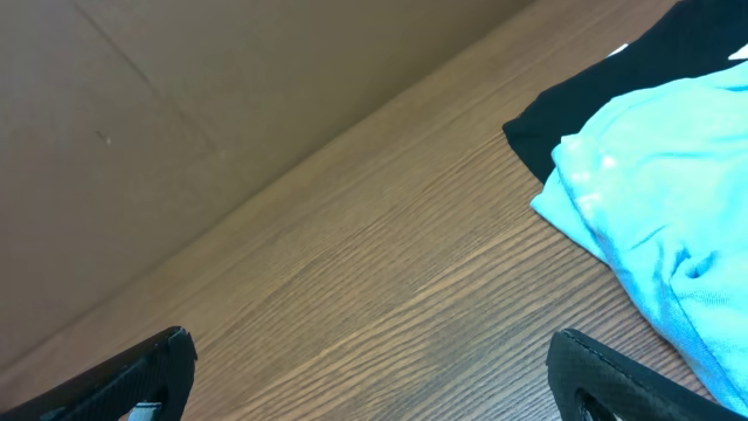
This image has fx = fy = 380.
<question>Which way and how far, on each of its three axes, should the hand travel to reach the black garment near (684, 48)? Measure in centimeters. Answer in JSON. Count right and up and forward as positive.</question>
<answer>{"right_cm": 28.2, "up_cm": 6.2, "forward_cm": 30.0}</answer>
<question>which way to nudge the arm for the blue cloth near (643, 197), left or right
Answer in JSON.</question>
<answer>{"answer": "right"}</answer>
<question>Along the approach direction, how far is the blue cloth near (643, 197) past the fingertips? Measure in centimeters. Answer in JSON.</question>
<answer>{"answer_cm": 14.6}</answer>
